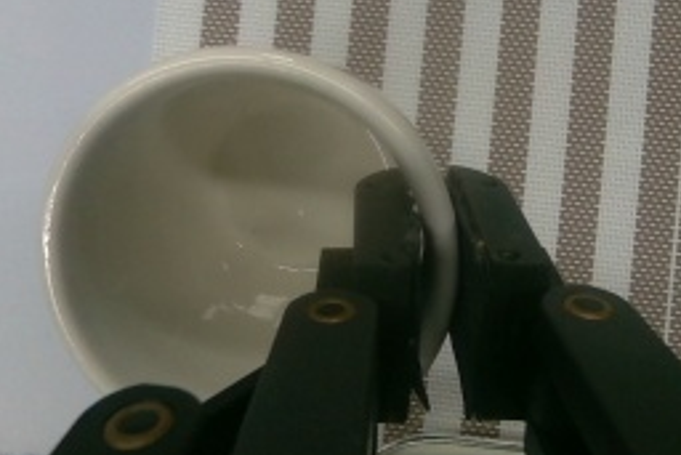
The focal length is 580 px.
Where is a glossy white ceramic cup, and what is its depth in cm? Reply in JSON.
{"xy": [222, 155], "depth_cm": 14.6}
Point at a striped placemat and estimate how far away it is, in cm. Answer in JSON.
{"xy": [639, 25], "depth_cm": 17.3}
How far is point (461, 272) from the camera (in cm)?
8.8
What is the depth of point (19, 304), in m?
0.17
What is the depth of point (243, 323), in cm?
14.6
